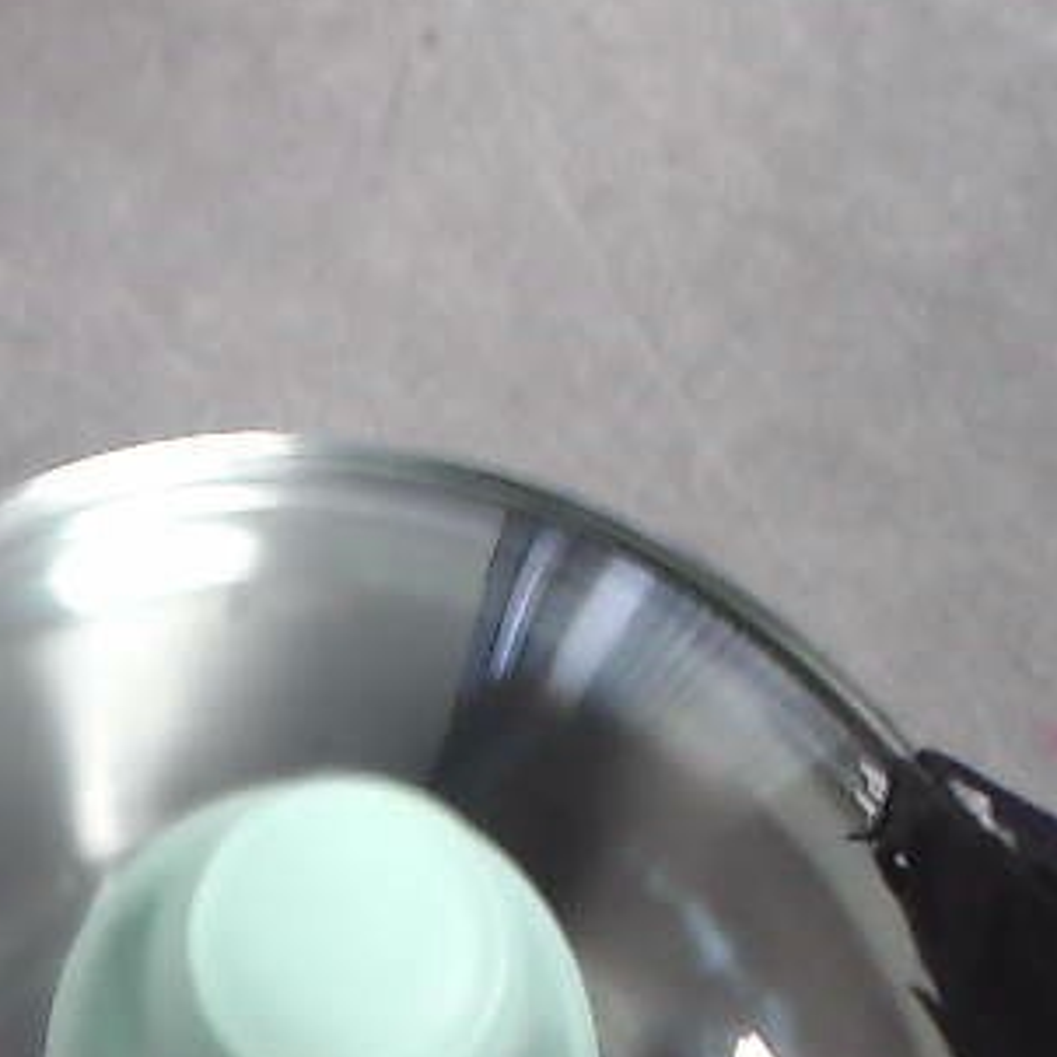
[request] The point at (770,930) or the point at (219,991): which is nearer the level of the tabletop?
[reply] point at (770,930)
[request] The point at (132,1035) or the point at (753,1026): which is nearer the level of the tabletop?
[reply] point at (753,1026)
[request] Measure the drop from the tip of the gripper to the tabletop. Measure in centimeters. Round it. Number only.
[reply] 19
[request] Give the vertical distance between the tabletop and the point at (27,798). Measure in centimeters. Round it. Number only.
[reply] 13
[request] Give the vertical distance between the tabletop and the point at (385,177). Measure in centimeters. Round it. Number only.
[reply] 0
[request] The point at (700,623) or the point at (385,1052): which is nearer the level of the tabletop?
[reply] point at (700,623)
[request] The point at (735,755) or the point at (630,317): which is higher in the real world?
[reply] point at (735,755)
